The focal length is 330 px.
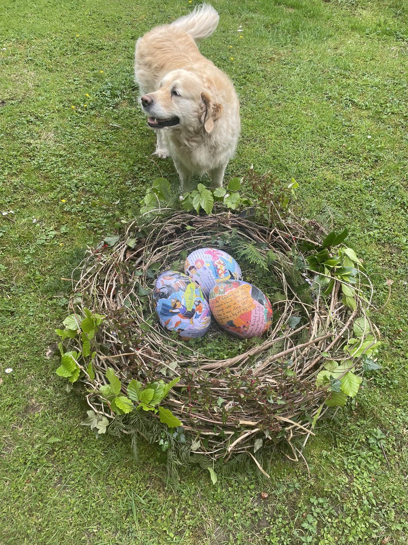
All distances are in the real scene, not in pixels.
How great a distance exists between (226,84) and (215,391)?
8.15 feet

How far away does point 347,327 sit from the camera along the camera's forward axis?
2180mm

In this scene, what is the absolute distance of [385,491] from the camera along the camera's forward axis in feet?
6.39

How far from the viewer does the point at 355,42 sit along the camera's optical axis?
517 cm

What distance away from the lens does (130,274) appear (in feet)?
7.99

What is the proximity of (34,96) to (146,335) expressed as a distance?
3795mm

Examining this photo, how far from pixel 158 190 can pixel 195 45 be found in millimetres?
1950

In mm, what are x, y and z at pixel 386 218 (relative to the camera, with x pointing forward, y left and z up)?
(3273, -1799, 534)

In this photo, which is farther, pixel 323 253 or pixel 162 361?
pixel 323 253

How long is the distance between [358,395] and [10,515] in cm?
221

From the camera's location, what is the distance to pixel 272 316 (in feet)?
7.81

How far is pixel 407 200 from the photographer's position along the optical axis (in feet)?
11.1

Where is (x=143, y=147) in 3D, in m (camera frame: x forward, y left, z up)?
(3.80, 0.70, 1.43)

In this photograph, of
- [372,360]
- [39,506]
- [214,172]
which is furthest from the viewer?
[214,172]

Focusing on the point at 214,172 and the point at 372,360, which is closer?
the point at 372,360

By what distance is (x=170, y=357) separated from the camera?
2.12m

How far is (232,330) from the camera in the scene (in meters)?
2.33

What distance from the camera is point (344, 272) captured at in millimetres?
2371

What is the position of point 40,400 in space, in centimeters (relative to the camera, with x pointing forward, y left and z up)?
(220, 108, -84)

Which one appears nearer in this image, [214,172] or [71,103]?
[214,172]

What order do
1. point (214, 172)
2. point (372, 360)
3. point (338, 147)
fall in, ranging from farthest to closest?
point (338, 147)
point (214, 172)
point (372, 360)

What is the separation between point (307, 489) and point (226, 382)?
0.78m

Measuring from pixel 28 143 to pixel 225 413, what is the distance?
3.62 meters
